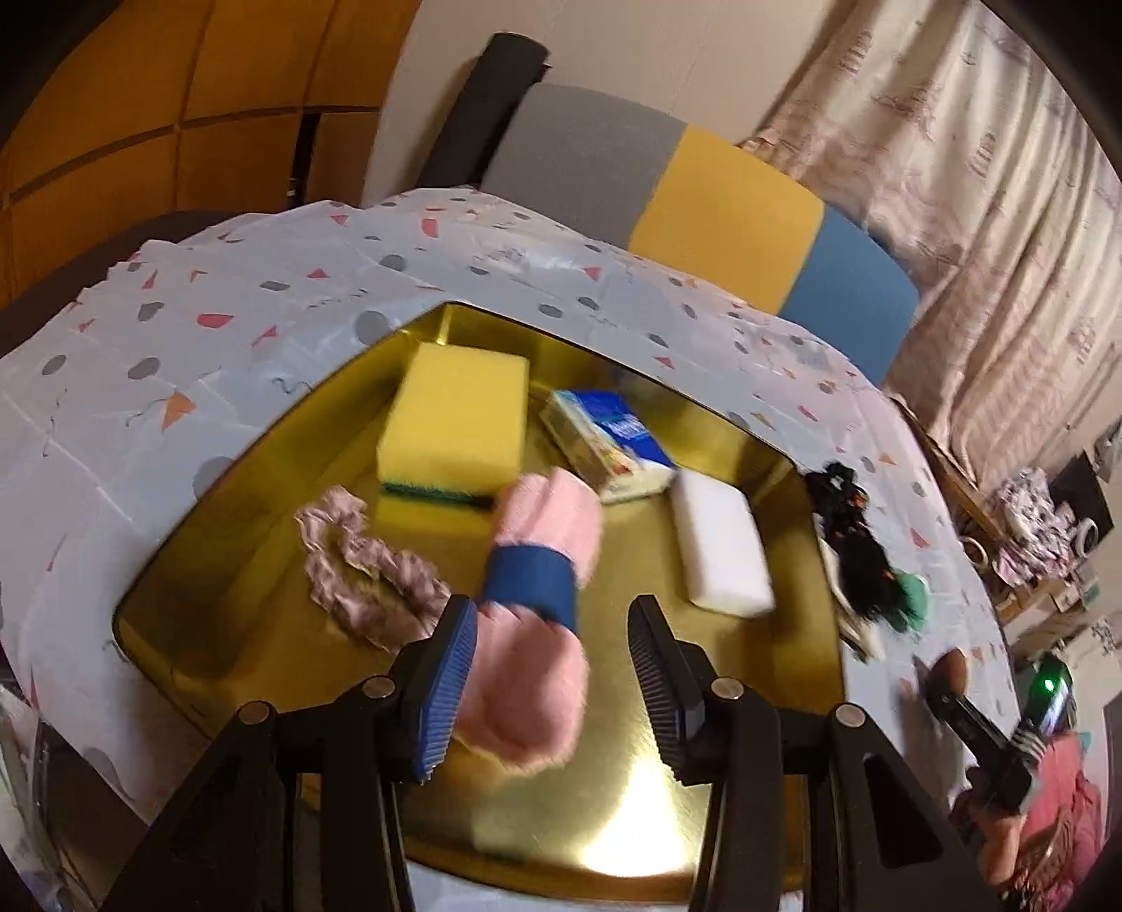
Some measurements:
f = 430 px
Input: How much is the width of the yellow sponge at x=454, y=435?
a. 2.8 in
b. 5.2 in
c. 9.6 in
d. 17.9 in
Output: a
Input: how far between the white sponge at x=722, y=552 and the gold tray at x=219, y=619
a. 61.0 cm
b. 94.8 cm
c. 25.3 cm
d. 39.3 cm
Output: c
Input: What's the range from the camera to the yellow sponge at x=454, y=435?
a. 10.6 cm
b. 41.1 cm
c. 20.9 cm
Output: c
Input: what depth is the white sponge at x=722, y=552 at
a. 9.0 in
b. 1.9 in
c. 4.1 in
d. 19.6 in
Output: a
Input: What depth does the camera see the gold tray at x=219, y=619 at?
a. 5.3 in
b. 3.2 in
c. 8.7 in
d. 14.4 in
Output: a
